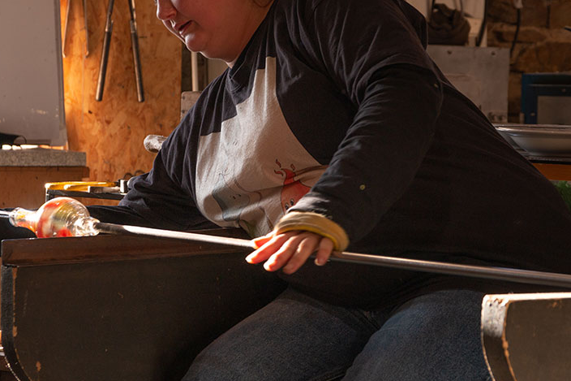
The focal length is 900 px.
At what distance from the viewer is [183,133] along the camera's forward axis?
1.57 meters

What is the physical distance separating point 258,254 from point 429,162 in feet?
1.16

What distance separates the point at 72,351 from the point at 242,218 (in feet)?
1.21

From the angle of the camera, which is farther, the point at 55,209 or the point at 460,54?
the point at 460,54

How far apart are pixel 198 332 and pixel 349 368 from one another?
0.28 meters

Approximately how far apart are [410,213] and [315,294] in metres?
0.20

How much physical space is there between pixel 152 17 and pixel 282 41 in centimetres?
198

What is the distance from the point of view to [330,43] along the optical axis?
124 cm

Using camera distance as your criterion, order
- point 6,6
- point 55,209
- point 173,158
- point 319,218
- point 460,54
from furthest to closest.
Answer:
point 460,54 → point 6,6 → point 173,158 → point 55,209 → point 319,218

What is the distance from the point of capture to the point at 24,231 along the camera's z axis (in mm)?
1568

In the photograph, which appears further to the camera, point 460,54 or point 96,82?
point 460,54

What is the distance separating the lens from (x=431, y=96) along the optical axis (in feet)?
3.63

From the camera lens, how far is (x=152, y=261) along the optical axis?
123cm

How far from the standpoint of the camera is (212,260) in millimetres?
1313

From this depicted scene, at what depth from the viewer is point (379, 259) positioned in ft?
3.03

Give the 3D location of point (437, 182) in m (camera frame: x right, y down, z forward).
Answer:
(0.20, -0.01, 1.19)

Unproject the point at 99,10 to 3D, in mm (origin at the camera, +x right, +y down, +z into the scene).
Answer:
(-657, -636, 3191)

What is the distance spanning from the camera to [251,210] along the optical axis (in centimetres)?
139

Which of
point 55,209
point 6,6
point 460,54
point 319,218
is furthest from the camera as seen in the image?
point 460,54

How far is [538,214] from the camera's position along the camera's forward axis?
1.20 metres

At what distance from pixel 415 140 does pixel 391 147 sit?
4 cm

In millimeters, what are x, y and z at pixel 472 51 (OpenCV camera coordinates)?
(796, -590, 3852)

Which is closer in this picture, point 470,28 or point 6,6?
point 6,6
